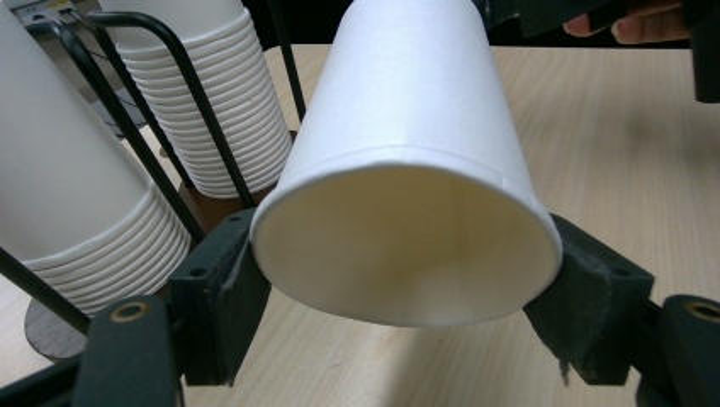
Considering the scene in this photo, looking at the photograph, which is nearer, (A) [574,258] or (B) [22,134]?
(A) [574,258]

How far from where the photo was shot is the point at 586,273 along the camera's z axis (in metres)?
0.063

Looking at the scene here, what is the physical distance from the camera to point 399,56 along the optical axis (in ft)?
0.235

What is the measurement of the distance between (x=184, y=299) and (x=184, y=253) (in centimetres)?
15.6

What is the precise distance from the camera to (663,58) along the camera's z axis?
324 mm

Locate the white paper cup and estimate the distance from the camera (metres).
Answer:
[408,170], 0.053 metres

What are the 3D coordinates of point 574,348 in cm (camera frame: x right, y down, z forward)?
(4.0, 2.7, 6.7)

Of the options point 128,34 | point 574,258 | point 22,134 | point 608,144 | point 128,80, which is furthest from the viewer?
point 608,144

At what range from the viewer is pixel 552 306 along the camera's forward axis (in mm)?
74

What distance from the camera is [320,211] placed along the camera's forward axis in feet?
0.202

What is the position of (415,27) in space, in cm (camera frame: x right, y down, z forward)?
(1.2, -3.8, 8.0)

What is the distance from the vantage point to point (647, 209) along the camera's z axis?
0.197 m

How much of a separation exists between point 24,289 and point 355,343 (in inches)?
5.25

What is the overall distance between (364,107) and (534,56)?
1.220 feet

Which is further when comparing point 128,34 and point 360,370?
point 128,34

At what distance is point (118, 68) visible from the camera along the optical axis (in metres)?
0.201

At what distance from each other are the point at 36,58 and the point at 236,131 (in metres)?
0.091

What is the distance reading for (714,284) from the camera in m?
0.160
